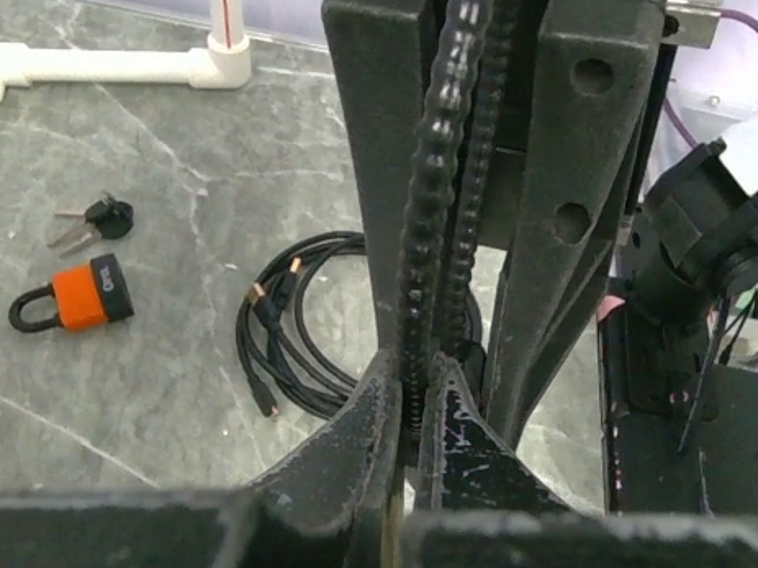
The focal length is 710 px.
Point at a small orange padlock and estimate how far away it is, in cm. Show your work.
Pixel: (85, 288)
Edge pixels: (10, 322), (125, 283)
Apparent span = √((125 − 10)² + (322 − 283)²) = 121 px
Actual span ≈ 7.6 cm
Depth = focal length × actual span / apparent span = 710 × 7.6 / 121 = 44.6 cm
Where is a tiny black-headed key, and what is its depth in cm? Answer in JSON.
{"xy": [105, 220], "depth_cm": 50.7}
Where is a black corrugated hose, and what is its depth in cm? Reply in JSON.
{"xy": [418, 257], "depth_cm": 10.9}
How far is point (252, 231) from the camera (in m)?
0.54
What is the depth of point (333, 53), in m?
0.14
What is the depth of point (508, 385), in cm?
16.5
